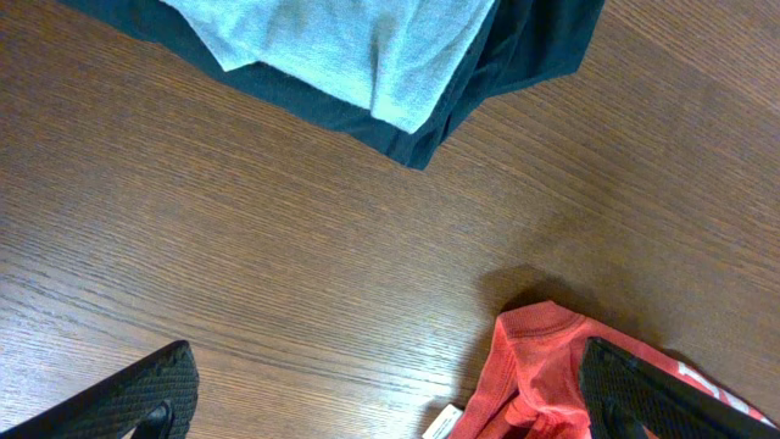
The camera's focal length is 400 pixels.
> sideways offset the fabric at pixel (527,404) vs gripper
Right by 84 mm.
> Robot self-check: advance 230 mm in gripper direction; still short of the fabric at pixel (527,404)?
No.
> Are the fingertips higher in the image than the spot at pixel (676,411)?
Yes.
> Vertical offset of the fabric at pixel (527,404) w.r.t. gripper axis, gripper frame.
Down by 137 mm.
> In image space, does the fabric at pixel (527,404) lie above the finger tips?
No.
